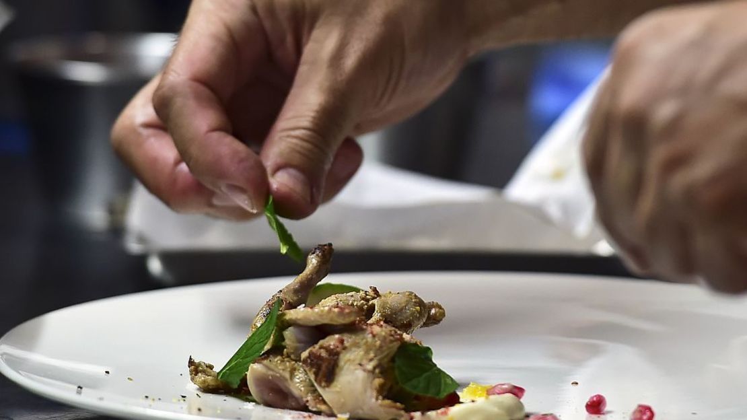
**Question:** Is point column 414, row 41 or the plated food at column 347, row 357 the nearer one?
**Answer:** The plated food at column 347, row 357.

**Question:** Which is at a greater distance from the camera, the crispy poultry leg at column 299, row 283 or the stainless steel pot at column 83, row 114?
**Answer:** The stainless steel pot.

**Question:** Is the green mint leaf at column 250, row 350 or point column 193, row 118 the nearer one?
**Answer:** The green mint leaf at column 250, row 350.

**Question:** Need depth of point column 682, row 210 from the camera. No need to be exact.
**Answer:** Roughly 0.55 metres.

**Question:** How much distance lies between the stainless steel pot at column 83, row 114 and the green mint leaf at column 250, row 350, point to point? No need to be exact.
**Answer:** Roughly 0.53 metres.

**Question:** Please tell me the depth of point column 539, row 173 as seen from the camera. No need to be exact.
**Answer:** Roughly 1.37 metres.

